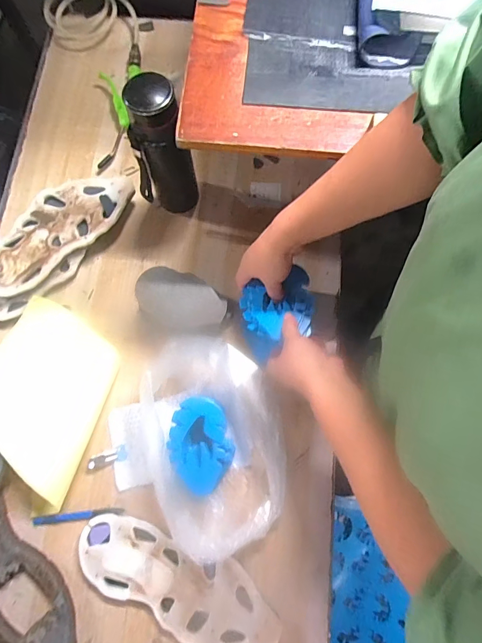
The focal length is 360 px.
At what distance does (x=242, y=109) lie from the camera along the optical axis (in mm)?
389

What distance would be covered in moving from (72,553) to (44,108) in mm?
792

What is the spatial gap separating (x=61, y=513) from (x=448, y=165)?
2.056ft

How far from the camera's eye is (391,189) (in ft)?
1.083

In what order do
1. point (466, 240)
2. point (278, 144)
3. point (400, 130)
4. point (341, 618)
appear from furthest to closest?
1. point (341, 618)
2. point (278, 144)
3. point (400, 130)
4. point (466, 240)

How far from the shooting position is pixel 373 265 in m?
0.675

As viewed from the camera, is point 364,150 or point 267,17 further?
point 267,17

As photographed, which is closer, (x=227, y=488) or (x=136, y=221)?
(x=227, y=488)

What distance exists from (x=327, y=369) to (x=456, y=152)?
226 millimetres

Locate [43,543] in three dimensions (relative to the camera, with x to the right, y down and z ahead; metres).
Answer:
(-0.287, 0.322, 0.525)

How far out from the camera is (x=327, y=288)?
60.9 centimetres

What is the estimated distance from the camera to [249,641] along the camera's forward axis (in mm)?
482

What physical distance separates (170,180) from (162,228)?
0.087m

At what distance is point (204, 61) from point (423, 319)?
0.373 m

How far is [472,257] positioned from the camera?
194 millimetres

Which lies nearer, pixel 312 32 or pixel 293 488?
pixel 312 32

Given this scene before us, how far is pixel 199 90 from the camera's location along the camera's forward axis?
398mm

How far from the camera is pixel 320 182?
35.5cm

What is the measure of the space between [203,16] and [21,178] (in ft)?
1.482

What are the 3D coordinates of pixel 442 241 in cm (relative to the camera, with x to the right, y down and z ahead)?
(12.0, -4.8, 21.6)

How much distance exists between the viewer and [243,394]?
49.5cm

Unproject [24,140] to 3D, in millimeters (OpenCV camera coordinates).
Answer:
(-419, -350, 699)

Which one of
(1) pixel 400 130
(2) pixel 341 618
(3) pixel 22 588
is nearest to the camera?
(1) pixel 400 130
